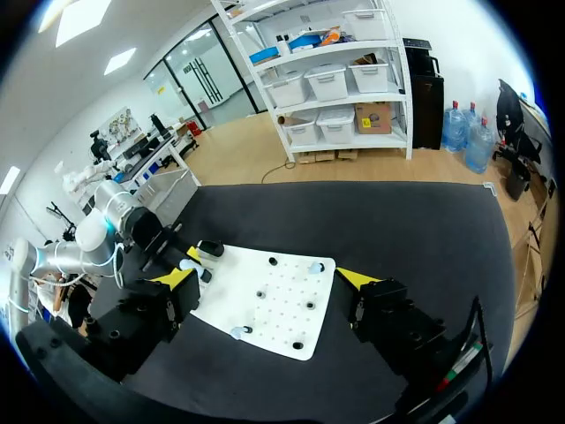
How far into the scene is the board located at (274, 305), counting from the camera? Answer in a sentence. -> From the lens, the board located at (274, 305) is about 25.1 cm away.
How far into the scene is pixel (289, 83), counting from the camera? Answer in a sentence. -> From the lens, pixel (289, 83) is about 117.9 cm away.
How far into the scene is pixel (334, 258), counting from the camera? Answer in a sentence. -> From the lens, pixel (334, 258) is about 27.1 cm away.
